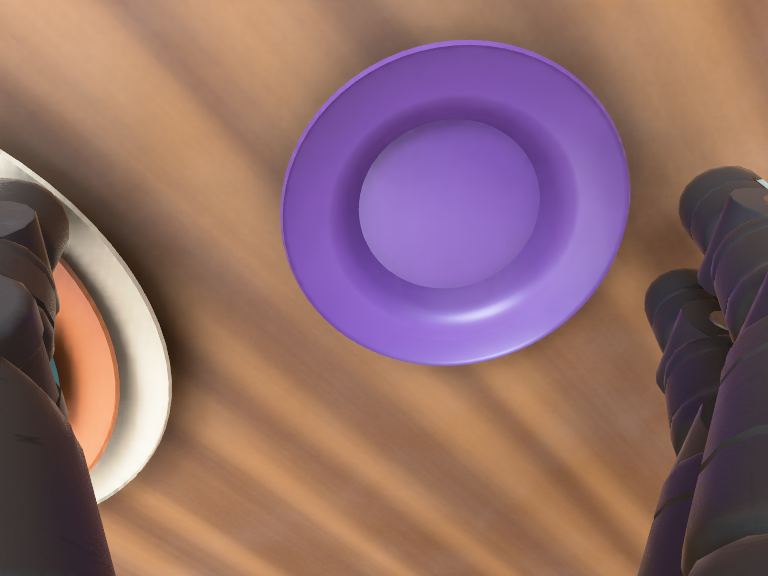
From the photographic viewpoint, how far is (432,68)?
0.463 feet

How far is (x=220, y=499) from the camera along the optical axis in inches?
9.66

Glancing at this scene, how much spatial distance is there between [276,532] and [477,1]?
0.229 meters

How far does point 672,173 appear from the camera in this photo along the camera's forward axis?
174 millimetres

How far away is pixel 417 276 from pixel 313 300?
0.117ft

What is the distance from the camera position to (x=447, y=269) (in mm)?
184

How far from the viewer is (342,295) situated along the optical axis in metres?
0.175

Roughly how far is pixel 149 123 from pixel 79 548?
0.132m

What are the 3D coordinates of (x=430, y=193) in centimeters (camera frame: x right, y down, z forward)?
(1.4, -2.9, 17.1)

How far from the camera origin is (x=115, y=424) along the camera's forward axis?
201mm

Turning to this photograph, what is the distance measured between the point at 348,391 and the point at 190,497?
0.301 feet

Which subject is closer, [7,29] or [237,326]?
[7,29]

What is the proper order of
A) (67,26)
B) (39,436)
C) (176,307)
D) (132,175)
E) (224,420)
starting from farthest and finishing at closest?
1. (224,420)
2. (176,307)
3. (132,175)
4. (67,26)
5. (39,436)

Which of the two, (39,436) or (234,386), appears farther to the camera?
(234,386)

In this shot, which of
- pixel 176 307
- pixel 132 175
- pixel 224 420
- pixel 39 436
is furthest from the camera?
pixel 224 420

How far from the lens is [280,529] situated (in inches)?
10.09

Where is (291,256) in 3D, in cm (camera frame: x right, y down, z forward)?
(-2.7, -0.9, 16.6)

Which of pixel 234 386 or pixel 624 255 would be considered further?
pixel 234 386

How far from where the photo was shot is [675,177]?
0.175 meters

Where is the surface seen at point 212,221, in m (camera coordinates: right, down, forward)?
(-0.055, -0.021, 0.179)

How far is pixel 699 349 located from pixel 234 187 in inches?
5.29

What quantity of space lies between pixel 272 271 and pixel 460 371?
7.9cm

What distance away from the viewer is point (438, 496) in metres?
0.247
